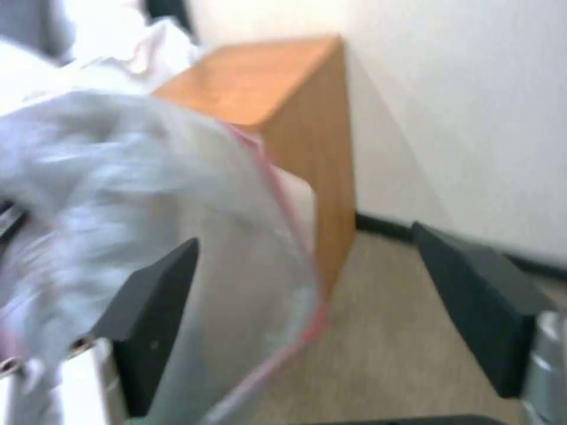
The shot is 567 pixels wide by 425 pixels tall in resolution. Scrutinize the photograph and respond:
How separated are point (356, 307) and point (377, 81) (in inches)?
16.87

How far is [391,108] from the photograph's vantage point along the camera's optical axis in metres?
0.69

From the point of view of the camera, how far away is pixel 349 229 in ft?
2.84

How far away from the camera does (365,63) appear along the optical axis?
26.34 inches

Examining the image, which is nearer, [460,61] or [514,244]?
[460,61]

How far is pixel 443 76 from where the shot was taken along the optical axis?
0.60 m

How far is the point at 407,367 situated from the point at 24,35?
103.5 centimetres

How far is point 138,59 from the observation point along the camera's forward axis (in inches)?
28.86

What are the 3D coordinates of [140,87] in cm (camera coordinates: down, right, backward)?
(-24.8, -37.4, -74.2)

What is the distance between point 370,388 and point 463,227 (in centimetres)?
41.1

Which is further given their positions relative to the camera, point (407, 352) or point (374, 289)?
point (374, 289)

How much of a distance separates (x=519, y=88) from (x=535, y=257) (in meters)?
0.34

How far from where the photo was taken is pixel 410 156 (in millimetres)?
736

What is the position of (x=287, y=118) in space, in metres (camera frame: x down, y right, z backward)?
(-0.133, 0.007, -0.537)

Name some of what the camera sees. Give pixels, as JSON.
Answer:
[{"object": "garbage bag", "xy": [136, 236]}]

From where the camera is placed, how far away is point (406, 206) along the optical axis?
82.1 centimetres

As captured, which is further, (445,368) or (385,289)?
(385,289)

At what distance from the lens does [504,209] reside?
68.0cm
